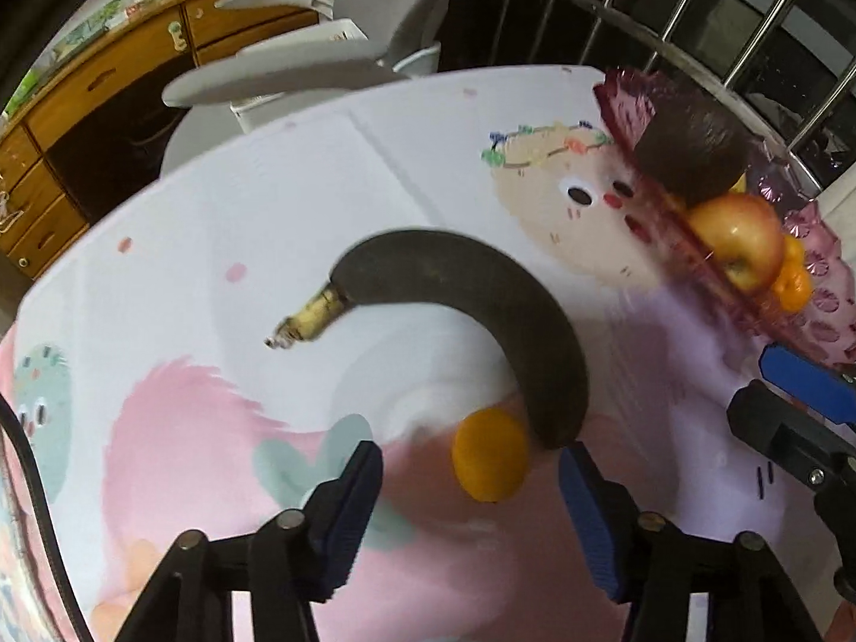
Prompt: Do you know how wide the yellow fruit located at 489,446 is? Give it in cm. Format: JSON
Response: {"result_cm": 3}

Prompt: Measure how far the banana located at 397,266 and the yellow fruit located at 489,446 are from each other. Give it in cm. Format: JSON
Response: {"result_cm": 8}

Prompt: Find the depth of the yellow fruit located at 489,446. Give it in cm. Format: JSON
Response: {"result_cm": 13}

